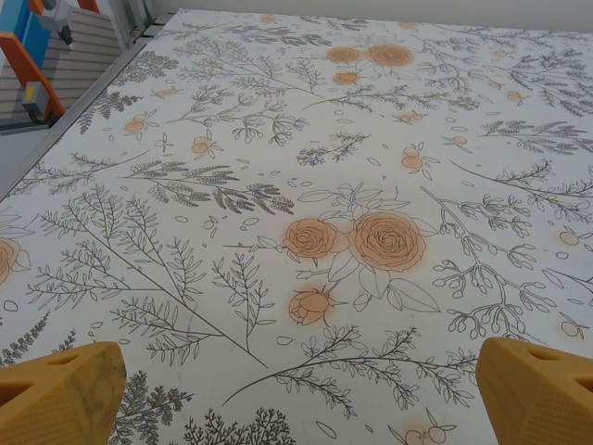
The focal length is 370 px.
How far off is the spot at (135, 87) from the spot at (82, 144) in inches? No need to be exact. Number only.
3

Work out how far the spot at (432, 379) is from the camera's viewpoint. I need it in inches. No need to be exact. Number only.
6

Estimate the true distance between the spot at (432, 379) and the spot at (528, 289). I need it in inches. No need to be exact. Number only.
3

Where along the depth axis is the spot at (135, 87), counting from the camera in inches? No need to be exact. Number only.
12

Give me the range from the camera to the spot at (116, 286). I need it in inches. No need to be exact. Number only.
7

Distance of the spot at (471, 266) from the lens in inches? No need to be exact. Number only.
7

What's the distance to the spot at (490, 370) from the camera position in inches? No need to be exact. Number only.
4

